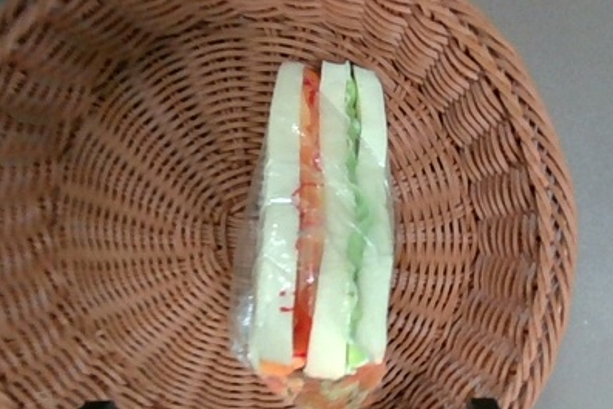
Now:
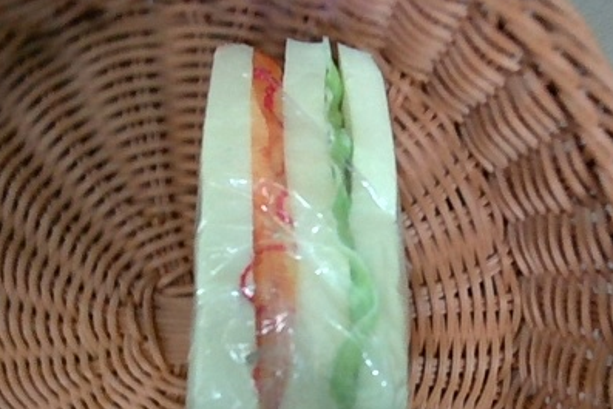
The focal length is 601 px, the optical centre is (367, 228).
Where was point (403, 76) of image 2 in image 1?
[406, 79]
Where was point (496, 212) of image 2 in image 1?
[463, 175]
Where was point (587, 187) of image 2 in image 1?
[517, 156]
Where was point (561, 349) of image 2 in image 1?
[500, 268]
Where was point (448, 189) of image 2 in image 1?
[432, 157]
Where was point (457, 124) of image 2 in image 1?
[440, 113]
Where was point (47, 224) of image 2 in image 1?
[158, 165]
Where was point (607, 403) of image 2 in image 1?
[524, 299]
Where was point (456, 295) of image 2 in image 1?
[433, 230]
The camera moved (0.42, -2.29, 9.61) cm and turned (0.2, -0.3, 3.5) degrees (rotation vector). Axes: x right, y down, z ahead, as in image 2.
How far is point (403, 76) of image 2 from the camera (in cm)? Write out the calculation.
Match in image 1: (406, 79)
Lens distortion: small
With the camera's turn undone = (406, 79) rotated by (-0.2, 0.3, -3.5) degrees = (400, 79)
Disparity in x = 400 - 403 = -3 px, too small to triangulate
Depth ~ 19.3 cm
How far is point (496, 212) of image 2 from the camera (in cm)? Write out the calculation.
Match in image 1: (463, 175)
Lens distortion: small
With the camera's turn undone = (463, 175) rotated by (-0.2, 0.3, -3.5) degrees = (463, 171)
Disparity in y = 171 - 212 = -41 px
Pixels from centre = 171 - 228 = -57 px
Depth = (focal length * move down - pixels from centre * move ahead) / disparity = (601 * (-2.29) - (-57) * 9.61) / (-41) = (-1376.29 - (-547.77)) / (-41) = -828.52 / (-41) = 20.2 cm
